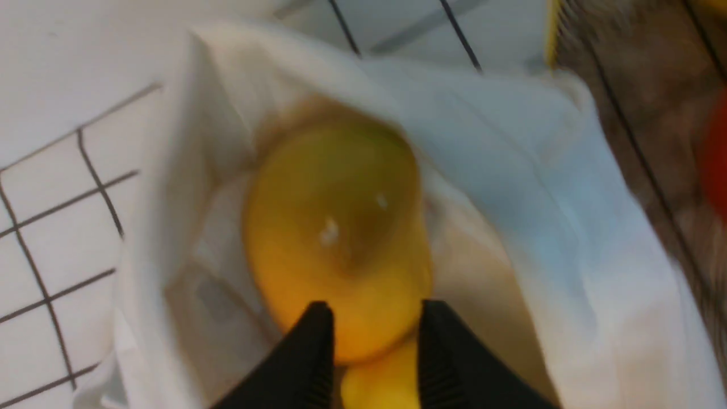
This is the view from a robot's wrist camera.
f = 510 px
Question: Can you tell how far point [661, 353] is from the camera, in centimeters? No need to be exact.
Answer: It's roughly 16 cm from the lens.

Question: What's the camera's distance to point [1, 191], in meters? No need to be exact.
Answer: Maybe 0.27 m.

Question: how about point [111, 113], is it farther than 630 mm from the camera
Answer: no

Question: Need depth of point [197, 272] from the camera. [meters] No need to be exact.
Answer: Looks like 0.22 m.

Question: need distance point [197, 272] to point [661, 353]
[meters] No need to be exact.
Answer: About 0.18 m apart.

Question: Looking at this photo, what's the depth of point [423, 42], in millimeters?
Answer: It's 246 mm away.

